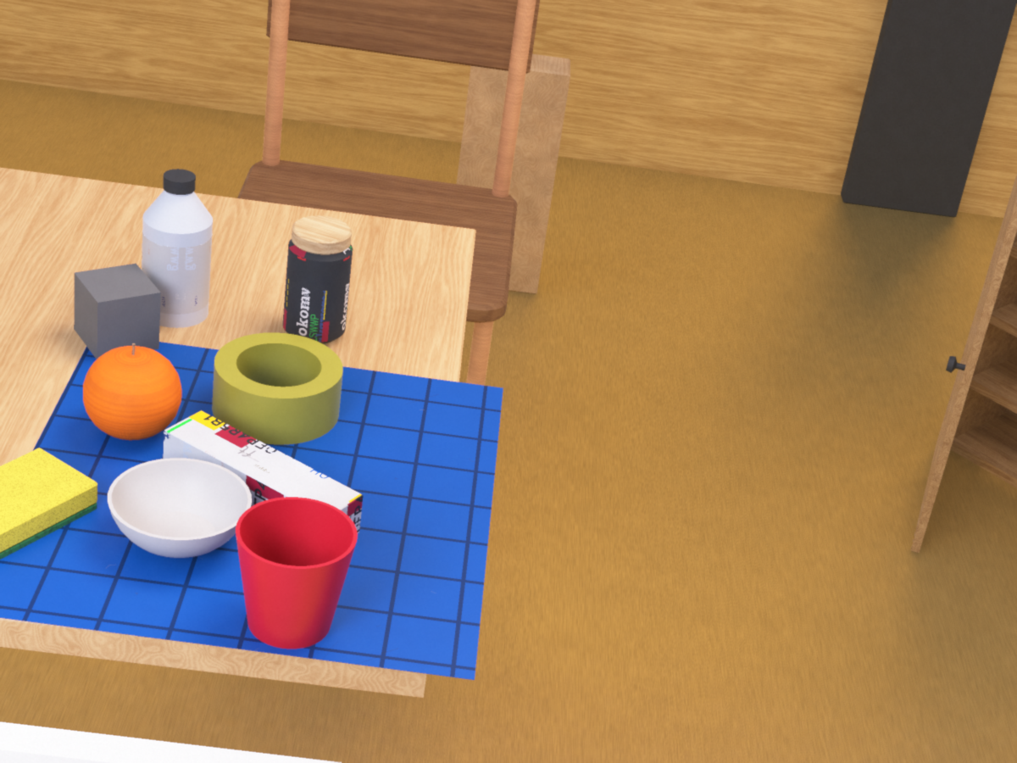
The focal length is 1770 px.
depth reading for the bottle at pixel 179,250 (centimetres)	167
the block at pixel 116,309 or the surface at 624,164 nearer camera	block at pixel 116,309
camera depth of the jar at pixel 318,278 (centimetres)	167
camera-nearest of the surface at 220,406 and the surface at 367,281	surface at 220,406
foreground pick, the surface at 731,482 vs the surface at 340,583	surface at 340,583
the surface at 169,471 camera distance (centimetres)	145
